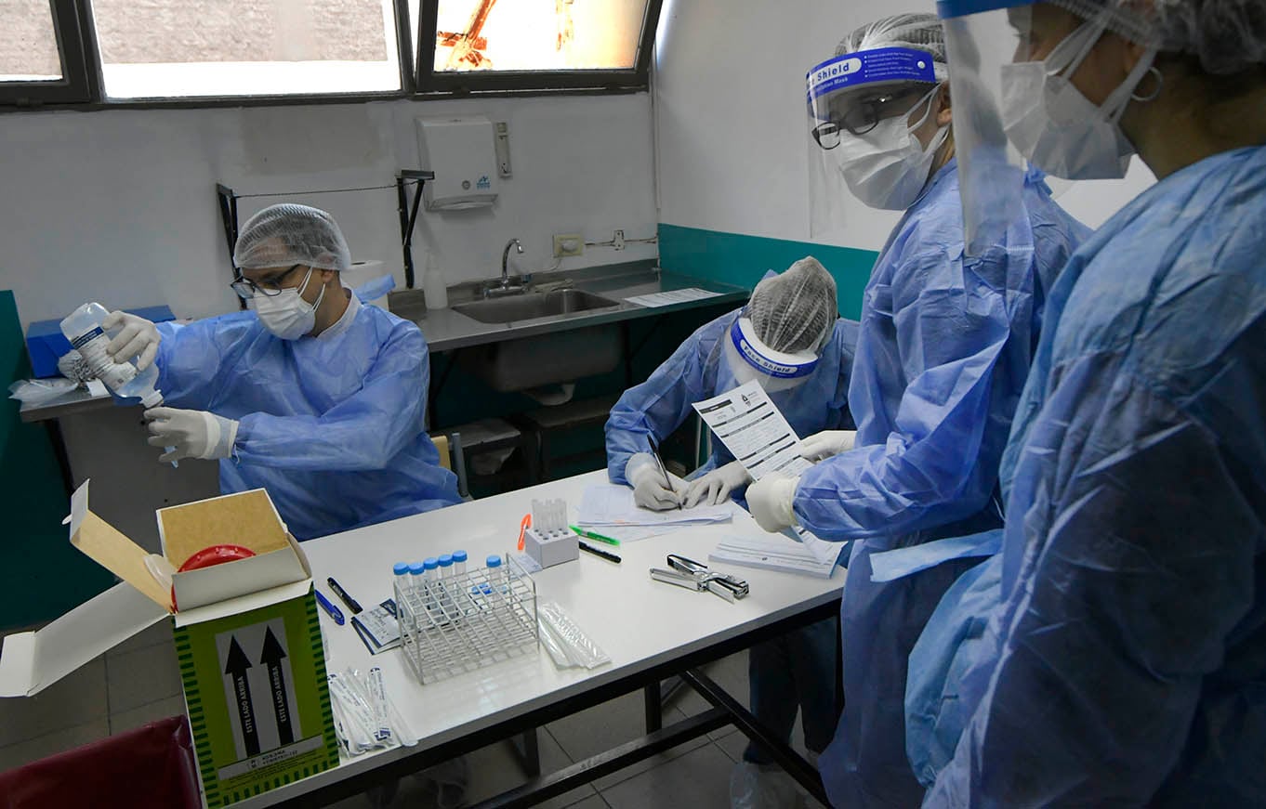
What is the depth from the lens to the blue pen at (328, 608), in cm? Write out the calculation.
Edge pixels: (313, 589), (345, 624)
Real span across the line of sight ≈ 7.9 cm
Span in the image = √((345 - 313)² + (624 - 589)²) = 47 px
Focal length ≈ 840 px
Distance from the camera = focal length · real span / span in the image = 840 · 7.9 / 47 = 141.2 cm
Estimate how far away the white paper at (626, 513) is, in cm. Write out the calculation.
Edge pixels: (577, 507), (736, 507)
Real span across the line of sight ≈ 33.1 cm
Span in the image = 736 - 577 = 159 px
Distance from the camera = focal length · real span / span in the image = 840 · 33.1 / 159 = 174.9 cm
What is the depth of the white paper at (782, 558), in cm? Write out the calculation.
Edge pixels: (716, 546), (836, 563)
Real span across the line of sight ≈ 22.4 cm
Span in the image = √((836 - 716)² + (563 - 546)²) = 121 px
Distance from the camera = focal length · real span / span in the image = 840 · 22.4 / 121 = 155.5 cm
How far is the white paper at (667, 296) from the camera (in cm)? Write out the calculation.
Edge pixels: (624, 298), (721, 294)
Real span across the line of sight ≈ 39.4 cm
Span in the image = √((721 - 624)² + (298 - 294)²) = 97 px
Distance from the camera = focal length · real span / span in the image = 840 · 39.4 / 97 = 341.2 cm
